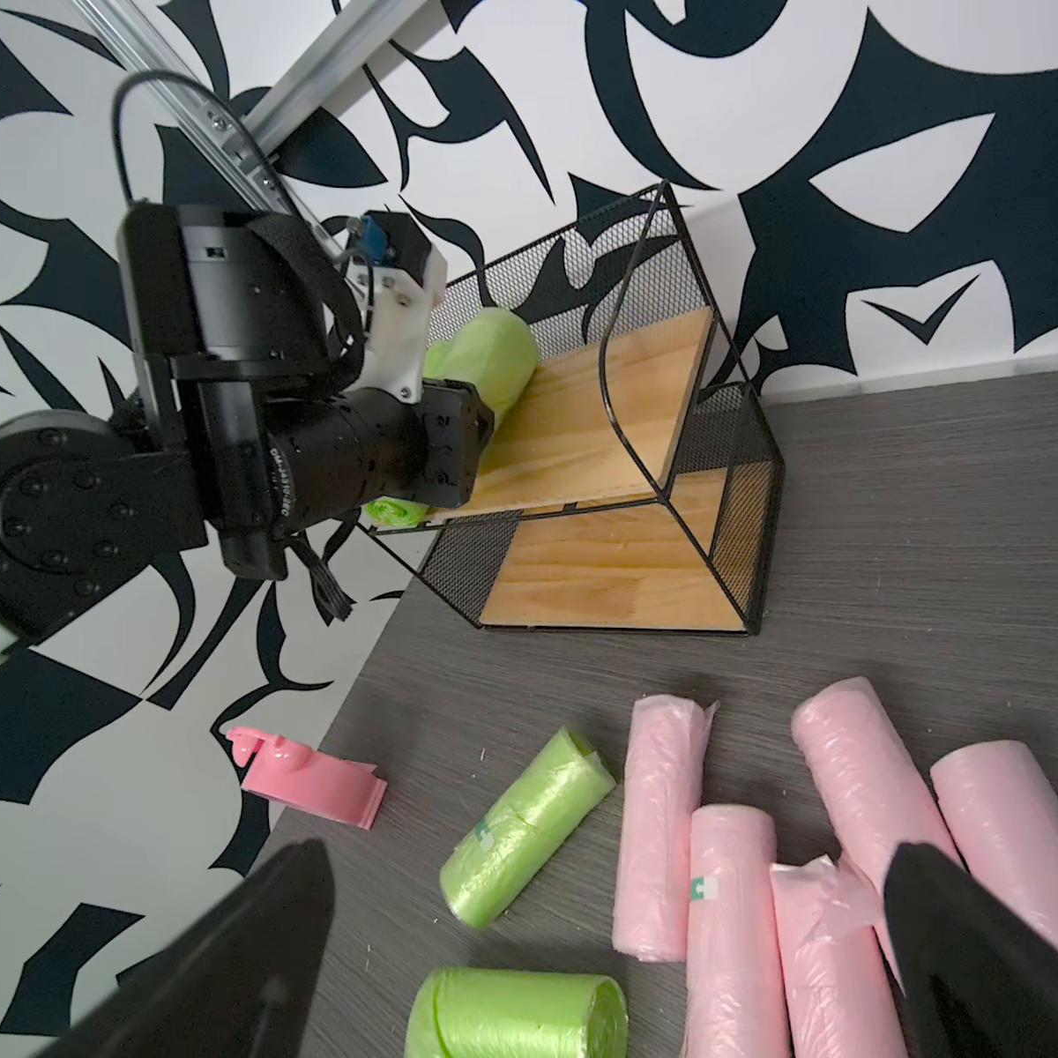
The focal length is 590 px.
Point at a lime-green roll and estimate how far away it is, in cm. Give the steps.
Location: (564, 784)
Opposite edges: (494, 804), (550, 855)
Apparent size = sqrt((550 - 494)^2 + (855 - 804)^2) = 76 px
Real size ≈ 5.1 cm
Distance from the camera = focal length * real size / apparent size = 590 * 5.1 / 76 = 39.6 cm
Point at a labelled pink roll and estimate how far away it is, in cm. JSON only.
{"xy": [670, 721], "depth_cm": 39.0}
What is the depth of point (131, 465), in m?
0.22
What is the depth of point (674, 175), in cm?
48.1
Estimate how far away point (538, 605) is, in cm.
56.8
